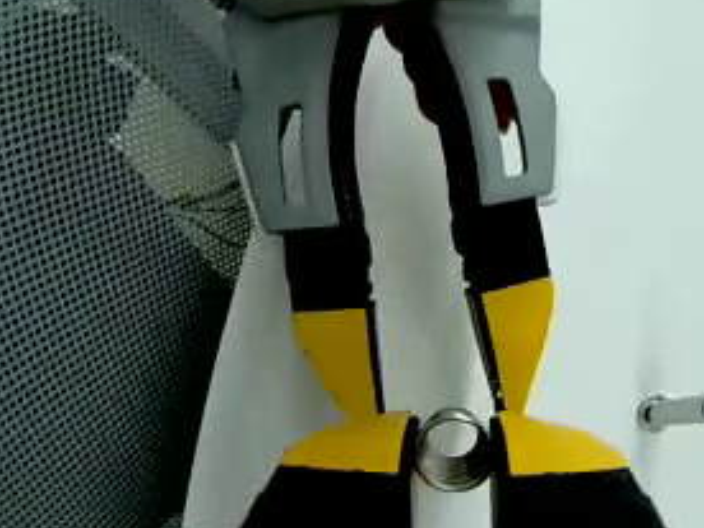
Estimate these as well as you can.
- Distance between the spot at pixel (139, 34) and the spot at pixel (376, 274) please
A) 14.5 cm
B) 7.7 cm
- A
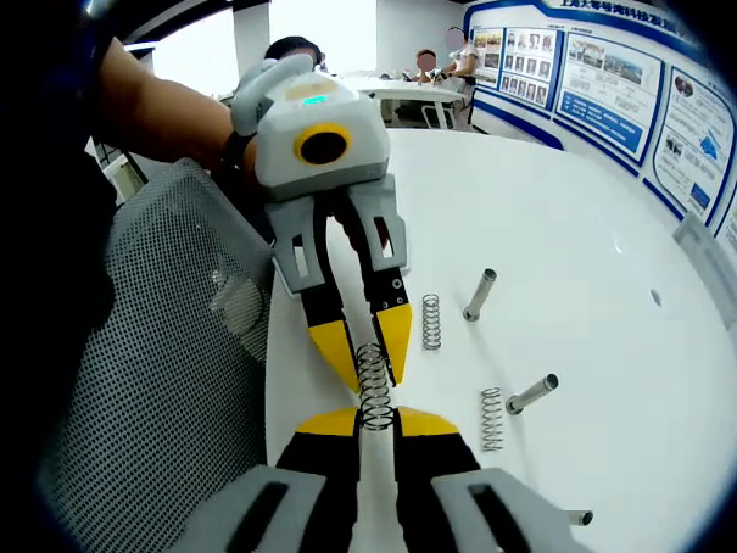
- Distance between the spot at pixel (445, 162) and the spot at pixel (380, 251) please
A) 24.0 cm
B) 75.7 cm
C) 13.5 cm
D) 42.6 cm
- D
